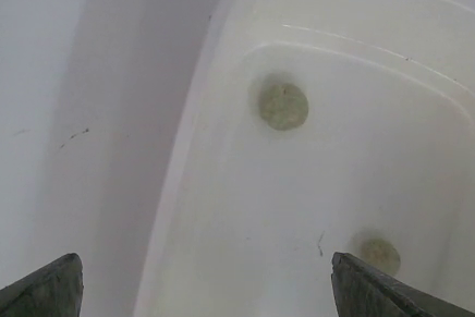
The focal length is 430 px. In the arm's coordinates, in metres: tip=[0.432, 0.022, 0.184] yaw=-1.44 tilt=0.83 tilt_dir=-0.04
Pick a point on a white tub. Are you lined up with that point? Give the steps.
White tub: pixel (423, 148)
Spot straight below the gripper: (168, 225)
Gap right in the image ≈ 0.208 m
Gap up in the image ≈ 0.057 m
Image right, in the arm's axes = (cos(yaw), sin(yaw)) = (cos(-1.44), sin(-1.44)) = (0.130, -0.991)
Image up, in the arm's axes = (-sin(yaw), cos(yaw)) = (0.991, 0.130)
Move = gap right × image right + gap up × image up = 0.208 × (0.130, -0.991) + 0.057 × (0.991, 0.130) = (0.084, -0.199) m
Goal = tip + move = (0.432, 0.022) + (0.084, -0.199) = (0.516, -0.177) m
Distance to move = √(0.084² + (-0.199)²) = 0.216 m
Lined up (within 0.02 m)? 0.216 ≥ 0.02, so no
